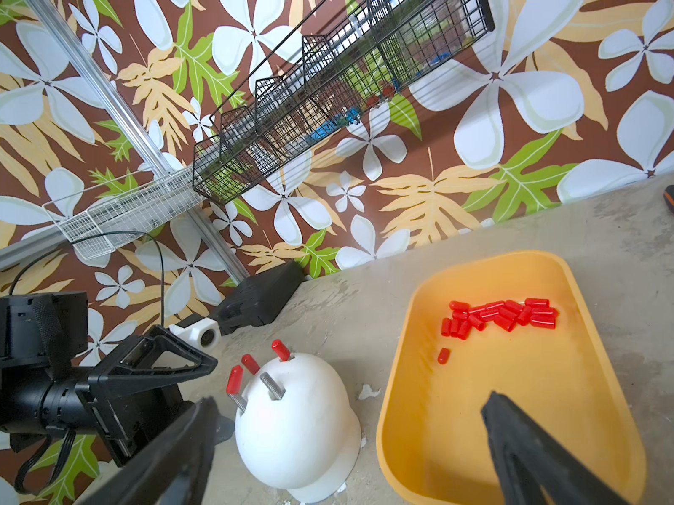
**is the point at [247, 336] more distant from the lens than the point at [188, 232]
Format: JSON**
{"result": false}

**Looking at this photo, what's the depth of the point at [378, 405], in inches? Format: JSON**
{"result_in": 13.2}

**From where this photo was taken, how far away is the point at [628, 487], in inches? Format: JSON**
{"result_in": 5.1}

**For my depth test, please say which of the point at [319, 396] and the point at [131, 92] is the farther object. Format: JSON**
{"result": "point at [131, 92]"}

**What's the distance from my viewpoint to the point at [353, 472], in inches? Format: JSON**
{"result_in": 11.3}

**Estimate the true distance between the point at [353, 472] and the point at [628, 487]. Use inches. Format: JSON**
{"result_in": 8.9}

